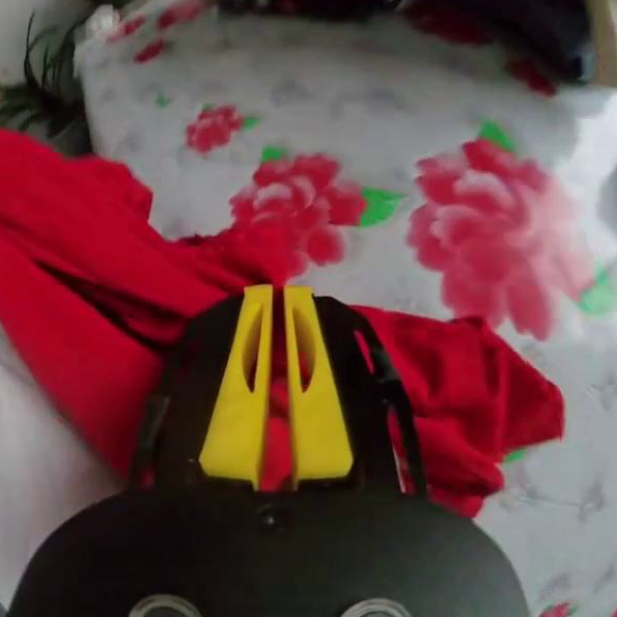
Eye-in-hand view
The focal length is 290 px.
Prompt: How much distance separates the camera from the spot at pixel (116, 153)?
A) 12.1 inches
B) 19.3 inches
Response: A)

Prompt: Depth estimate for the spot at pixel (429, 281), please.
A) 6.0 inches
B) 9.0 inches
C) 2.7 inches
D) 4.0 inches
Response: B)

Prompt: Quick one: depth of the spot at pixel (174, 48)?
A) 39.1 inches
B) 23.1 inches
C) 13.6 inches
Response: C)

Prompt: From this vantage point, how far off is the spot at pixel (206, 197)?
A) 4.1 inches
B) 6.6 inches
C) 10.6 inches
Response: C)

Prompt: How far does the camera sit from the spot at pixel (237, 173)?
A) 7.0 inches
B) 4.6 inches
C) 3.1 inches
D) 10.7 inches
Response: D)

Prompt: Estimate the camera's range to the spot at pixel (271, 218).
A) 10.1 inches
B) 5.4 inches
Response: A)

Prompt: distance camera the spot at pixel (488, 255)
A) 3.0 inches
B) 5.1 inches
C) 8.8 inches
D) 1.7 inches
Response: C)

